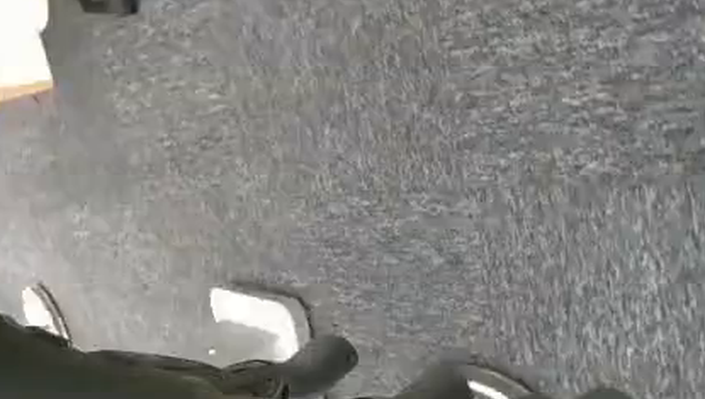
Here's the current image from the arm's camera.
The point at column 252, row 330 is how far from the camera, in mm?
1292 millimetres
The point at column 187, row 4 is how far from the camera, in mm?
1227 millimetres
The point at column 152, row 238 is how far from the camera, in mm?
1568 millimetres
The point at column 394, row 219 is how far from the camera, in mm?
964 millimetres
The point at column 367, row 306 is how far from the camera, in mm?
1051 millimetres
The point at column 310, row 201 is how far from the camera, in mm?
1101 millimetres
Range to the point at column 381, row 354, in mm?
1056 millimetres
